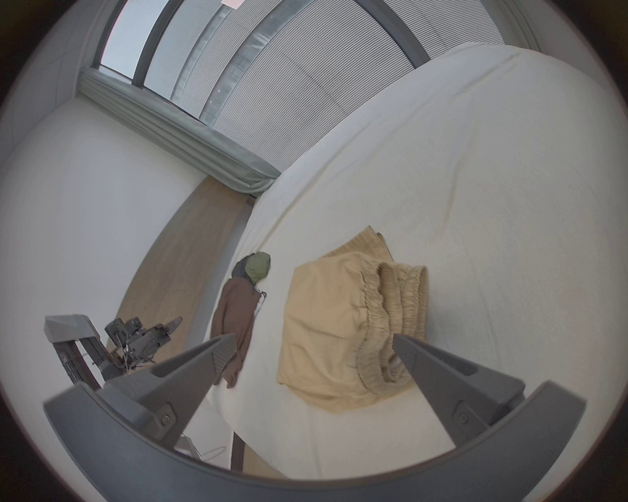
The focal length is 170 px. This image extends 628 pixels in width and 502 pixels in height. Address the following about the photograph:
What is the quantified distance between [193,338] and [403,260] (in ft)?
3.38

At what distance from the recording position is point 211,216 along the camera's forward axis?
3.572 feet

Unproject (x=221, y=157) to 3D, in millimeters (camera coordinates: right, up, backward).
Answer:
(-690, 708, -1083)

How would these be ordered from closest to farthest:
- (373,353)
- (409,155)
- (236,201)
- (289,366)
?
(373,353) → (289,366) → (409,155) → (236,201)

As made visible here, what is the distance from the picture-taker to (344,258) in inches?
10.56

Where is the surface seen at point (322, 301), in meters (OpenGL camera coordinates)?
(0.015, -0.083, -0.273)

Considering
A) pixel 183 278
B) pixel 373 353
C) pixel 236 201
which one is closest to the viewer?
pixel 373 353

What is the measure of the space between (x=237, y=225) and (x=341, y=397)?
124.7cm

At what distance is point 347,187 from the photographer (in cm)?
43.1

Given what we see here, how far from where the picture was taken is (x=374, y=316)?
0.636 ft

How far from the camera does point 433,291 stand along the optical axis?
17.7 centimetres

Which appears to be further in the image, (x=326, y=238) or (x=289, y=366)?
(x=326, y=238)

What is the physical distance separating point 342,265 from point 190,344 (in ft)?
3.11

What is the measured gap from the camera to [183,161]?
1087 mm

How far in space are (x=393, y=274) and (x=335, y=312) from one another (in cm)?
10.7

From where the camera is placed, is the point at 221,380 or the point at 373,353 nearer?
the point at 373,353

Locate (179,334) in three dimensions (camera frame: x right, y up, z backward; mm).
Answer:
(-703, -437, -688)

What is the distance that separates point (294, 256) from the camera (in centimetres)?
46.6

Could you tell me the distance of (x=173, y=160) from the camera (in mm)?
1025

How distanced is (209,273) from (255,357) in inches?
29.84

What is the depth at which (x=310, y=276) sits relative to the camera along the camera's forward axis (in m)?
0.31

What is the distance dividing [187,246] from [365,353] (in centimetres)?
112.8

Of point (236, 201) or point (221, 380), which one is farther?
point (236, 201)
